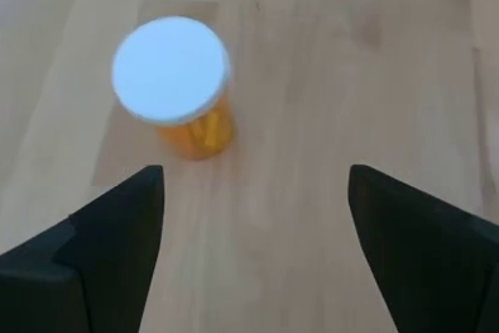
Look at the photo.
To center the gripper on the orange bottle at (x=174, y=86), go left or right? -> The answer is left.
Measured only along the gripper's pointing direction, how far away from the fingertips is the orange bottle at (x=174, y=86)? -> That'd be 50 millimetres.
